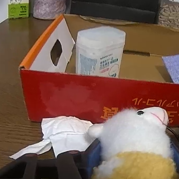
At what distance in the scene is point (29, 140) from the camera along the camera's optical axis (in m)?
0.21

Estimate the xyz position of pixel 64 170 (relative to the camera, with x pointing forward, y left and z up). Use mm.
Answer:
(85, 13, -36)

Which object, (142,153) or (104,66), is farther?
(104,66)

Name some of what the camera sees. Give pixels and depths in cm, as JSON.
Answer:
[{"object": "crumpled white tissue", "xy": [60, 137], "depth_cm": 18.4}, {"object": "red cardboard box", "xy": [111, 97], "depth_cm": 19.7}, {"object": "white plastic jar", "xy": [99, 52], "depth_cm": 24.3}]

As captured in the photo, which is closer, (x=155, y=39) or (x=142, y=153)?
(x=142, y=153)

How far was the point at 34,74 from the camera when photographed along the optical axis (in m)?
0.19

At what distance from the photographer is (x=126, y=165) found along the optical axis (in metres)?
0.10

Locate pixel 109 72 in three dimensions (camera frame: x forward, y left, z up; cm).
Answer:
(27.0, -2.7, 2.4)

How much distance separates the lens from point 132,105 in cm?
20.3

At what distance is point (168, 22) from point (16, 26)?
46.1cm

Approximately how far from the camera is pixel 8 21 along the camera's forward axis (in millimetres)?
568

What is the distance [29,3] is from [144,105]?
0.56m

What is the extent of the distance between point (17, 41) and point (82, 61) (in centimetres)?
26.0

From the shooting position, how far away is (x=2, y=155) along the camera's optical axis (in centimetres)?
19.0

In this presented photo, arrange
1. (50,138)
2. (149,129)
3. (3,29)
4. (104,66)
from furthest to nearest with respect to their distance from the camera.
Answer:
(3,29) > (104,66) > (50,138) > (149,129)

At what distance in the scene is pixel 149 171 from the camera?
9.3 centimetres

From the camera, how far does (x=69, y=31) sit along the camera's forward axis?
15.40 inches

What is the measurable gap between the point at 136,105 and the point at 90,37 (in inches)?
4.14
